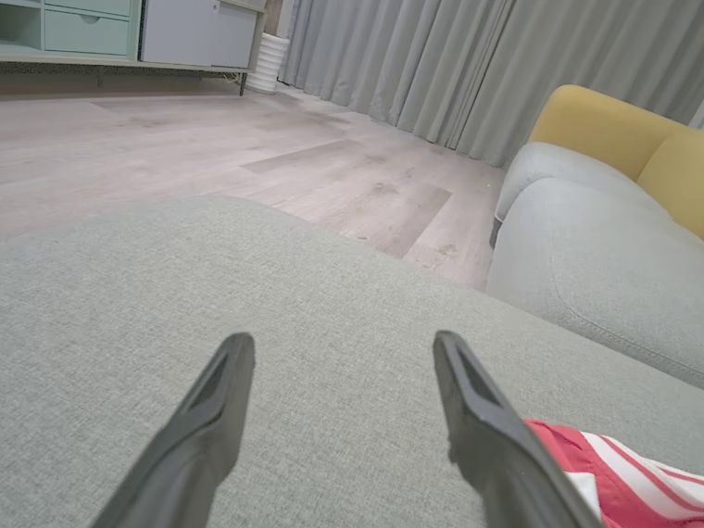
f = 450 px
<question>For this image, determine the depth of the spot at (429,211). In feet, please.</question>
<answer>6.5</answer>
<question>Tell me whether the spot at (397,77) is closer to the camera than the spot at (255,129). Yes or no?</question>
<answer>no</answer>
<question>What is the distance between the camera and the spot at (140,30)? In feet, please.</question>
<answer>6.5</answer>
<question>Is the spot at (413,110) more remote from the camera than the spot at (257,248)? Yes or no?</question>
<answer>yes</answer>
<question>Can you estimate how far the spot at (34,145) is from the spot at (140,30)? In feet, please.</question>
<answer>3.0</answer>
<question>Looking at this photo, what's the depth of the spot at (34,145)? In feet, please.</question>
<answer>4.4</answer>
